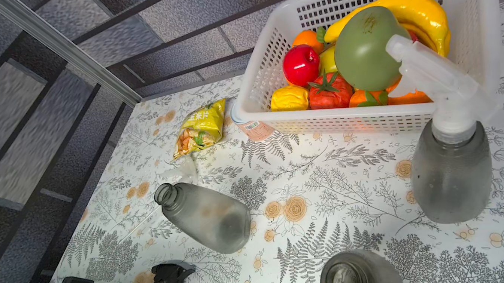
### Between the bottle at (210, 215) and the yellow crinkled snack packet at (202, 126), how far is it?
10.3 inches.

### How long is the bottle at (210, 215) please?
6.1 inches.

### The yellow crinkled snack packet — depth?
21.8 inches.

